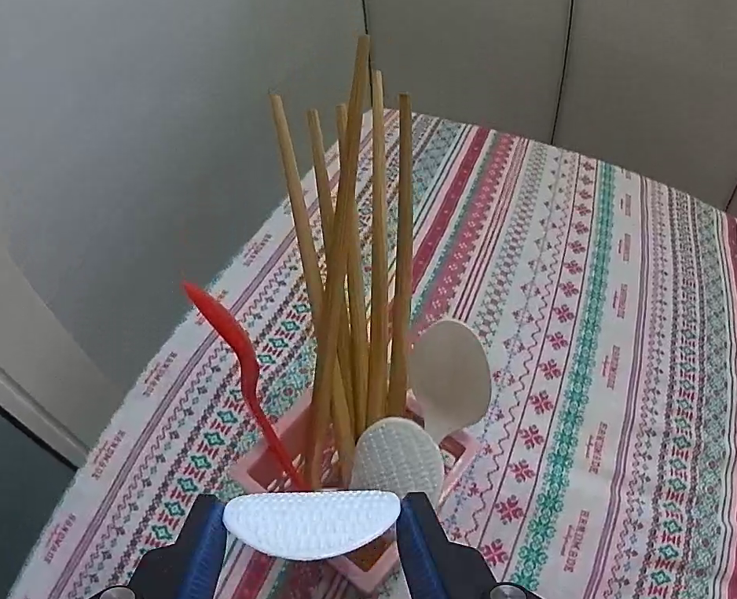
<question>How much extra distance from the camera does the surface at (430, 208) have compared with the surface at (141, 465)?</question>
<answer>16.4 cm</answer>
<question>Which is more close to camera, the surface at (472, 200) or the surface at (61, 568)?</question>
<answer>the surface at (61, 568)</answer>
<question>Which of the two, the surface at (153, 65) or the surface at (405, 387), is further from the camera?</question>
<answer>the surface at (153, 65)</answer>
